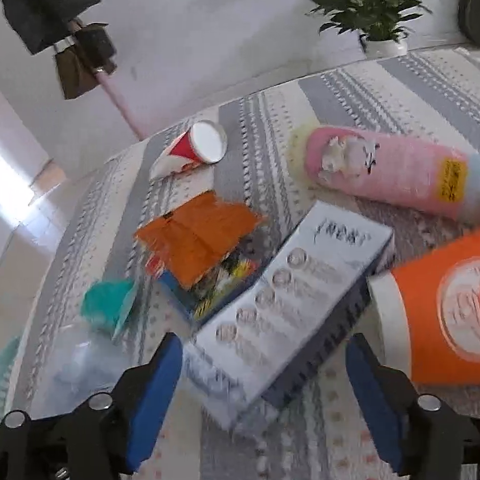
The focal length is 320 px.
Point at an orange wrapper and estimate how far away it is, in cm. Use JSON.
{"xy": [196, 238], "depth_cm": 23.0}
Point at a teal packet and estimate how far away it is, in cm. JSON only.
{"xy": [109, 305], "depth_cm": 22.8}
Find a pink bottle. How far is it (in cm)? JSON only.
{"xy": [395, 172], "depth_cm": 18.4}
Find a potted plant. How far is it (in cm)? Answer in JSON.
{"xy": [375, 3], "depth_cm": 86.3}
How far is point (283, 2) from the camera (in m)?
1.09
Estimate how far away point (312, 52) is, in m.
1.30
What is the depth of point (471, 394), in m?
0.13
